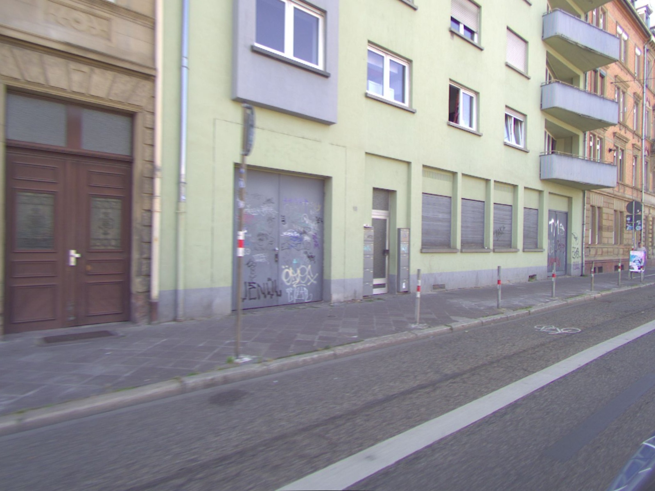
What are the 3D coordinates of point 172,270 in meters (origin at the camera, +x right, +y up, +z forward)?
(-2.68, -0.42, 7.04)

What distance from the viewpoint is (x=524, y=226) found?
1529 cm

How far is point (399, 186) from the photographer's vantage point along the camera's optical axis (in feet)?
35.8

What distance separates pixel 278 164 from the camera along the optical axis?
8.32 m

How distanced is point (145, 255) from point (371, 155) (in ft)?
19.2

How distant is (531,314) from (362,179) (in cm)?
484

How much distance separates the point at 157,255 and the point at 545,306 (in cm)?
872

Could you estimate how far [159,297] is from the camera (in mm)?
6868

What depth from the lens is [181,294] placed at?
6987 mm

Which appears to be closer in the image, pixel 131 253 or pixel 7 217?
pixel 7 217

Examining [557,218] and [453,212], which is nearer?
[453,212]

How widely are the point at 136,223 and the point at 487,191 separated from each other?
37.3 feet

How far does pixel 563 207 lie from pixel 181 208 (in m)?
17.2

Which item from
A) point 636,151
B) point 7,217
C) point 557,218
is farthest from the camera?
point 636,151

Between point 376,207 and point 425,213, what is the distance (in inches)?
77.3

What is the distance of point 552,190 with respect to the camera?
1731cm

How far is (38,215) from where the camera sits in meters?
6.08

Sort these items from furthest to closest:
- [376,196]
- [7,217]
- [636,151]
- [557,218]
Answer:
[636,151]
[557,218]
[376,196]
[7,217]

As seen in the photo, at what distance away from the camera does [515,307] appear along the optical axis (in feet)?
30.3

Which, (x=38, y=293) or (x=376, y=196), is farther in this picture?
(x=376, y=196)

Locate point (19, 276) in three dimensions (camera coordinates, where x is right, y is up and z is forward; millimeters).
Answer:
(-4482, -433, 5931)

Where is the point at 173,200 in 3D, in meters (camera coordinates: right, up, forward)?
(-2.66, 0.76, 7.02)

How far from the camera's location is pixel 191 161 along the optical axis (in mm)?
7188
